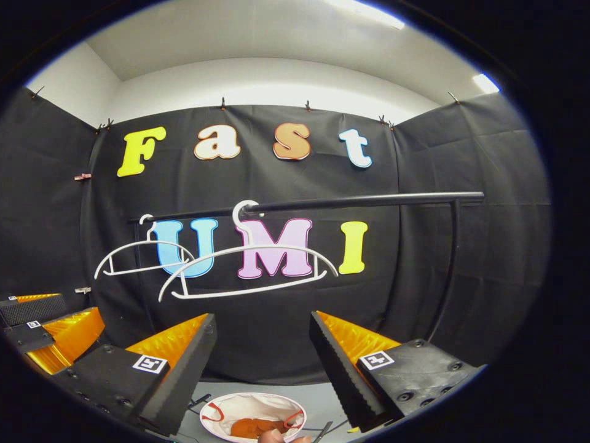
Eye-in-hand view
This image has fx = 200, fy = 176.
Does the spot at pixel (405, 118) or the spot at pixel (239, 139) sit farther from the camera?
spot at pixel (405, 118)

Which of the two, the spot at pixel (119, 147) or the spot at pixel (402, 192), is further from the camera?
spot at pixel (402, 192)

In the actual world, the spot at pixel (402, 192) is how far from the spot at pixel (373, 208) in centimeters? Round it. Number only.
28

what is distance of the spot at pixel (373, 208) to the camera
(Unit: centimeters) Round it. Number only.
102

Give me the depth of the spot at pixel (367, 227). (Unit: centimeters) Round it. Number only.
99

Quick one: depth of the spot at pixel (302, 96) in centimeters? Round it. Number only.
110

